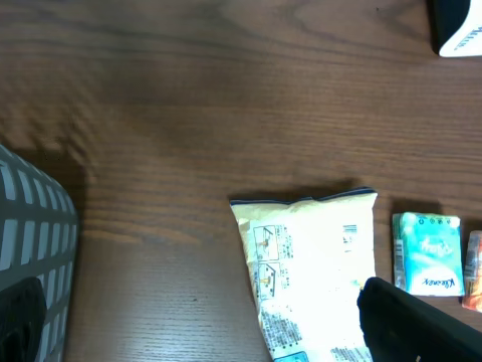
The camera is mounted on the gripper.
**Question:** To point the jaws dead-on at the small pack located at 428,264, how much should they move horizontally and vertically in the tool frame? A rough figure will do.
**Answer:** 21 cm to the right, 12 cm down.

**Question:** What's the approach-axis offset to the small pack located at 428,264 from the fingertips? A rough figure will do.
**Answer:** 16 cm.

